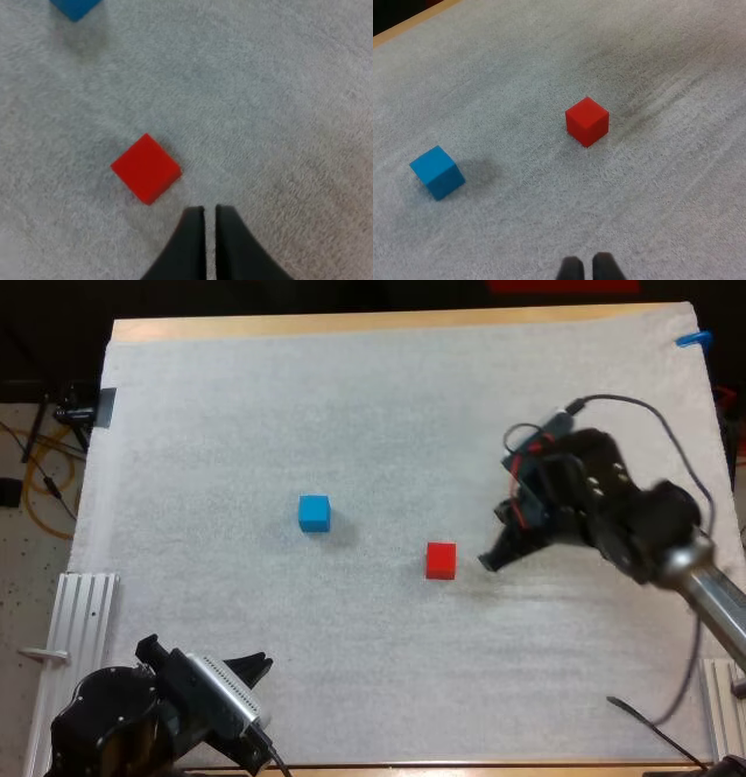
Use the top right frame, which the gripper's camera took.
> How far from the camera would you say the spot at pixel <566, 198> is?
0.396 m.
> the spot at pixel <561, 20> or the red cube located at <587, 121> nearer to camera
The red cube located at <587, 121>.
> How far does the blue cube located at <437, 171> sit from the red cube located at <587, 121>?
0.179 m.
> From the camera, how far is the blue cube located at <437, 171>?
0.392 m.
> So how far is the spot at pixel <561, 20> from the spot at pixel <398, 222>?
0.422 m.
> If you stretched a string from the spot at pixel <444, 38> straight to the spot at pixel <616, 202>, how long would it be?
0.434 m.
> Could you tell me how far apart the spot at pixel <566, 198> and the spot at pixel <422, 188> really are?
0.173 m.
